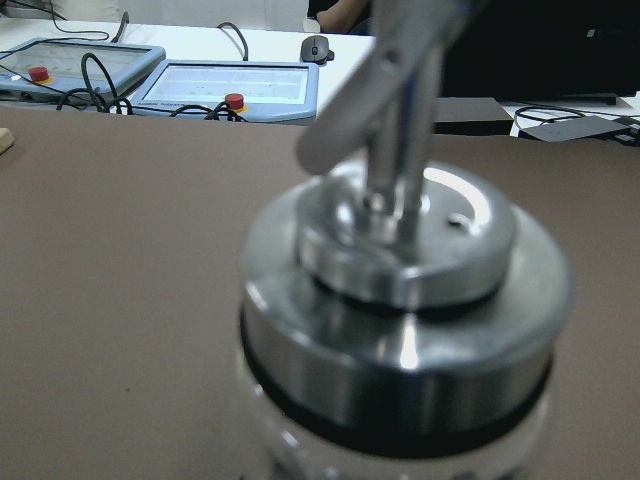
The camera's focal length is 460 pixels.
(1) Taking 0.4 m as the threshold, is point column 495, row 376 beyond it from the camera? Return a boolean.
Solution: False
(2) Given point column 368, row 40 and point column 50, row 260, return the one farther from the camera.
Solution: Point column 368, row 40
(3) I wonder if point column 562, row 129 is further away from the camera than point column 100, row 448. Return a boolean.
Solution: True
